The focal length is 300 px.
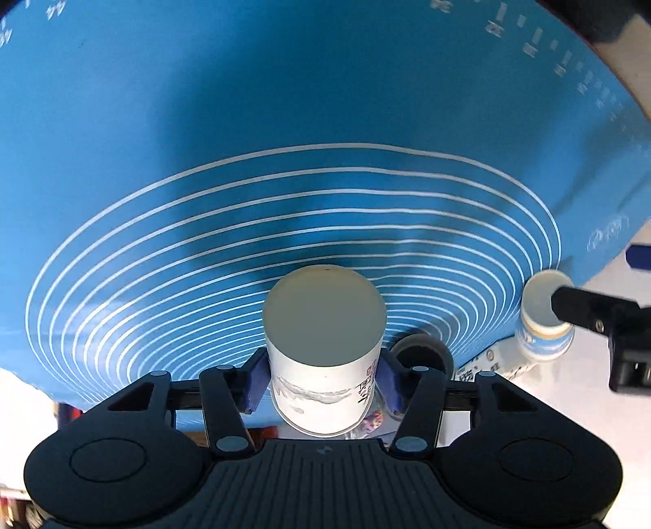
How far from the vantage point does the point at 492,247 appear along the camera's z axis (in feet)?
0.518

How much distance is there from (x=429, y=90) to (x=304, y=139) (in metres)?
0.043

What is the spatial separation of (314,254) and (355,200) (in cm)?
3.2

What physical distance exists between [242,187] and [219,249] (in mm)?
32

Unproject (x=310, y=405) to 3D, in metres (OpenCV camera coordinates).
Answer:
(-0.006, 0.047, 0.113)

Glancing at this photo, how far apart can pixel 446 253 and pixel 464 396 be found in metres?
0.089

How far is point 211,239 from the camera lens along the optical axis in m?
0.111

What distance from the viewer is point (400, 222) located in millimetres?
126

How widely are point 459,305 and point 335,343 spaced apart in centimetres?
15.5

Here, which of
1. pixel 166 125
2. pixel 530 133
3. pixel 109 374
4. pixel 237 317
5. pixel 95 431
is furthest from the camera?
pixel 109 374

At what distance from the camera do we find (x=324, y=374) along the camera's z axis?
0.319 ft

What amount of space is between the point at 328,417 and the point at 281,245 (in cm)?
7.4

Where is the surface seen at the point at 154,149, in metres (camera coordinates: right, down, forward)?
(-0.051, -0.041, 0.075)

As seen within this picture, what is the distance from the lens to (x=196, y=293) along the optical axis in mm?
137

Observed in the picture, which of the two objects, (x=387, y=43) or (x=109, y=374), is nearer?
(x=387, y=43)

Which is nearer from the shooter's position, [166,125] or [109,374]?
[166,125]

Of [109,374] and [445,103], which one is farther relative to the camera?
[109,374]

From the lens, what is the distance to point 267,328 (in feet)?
0.333

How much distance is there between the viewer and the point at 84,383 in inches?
8.24

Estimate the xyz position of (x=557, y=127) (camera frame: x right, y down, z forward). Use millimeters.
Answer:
(102, -69, 90)

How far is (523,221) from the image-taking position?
0.467 ft

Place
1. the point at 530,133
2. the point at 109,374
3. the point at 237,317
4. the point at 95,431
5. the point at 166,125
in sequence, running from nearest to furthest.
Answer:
the point at 95,431
the point at 166,125
the point at 530,133
the point at 237,317
the point at 109,374

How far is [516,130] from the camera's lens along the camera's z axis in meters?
0.092
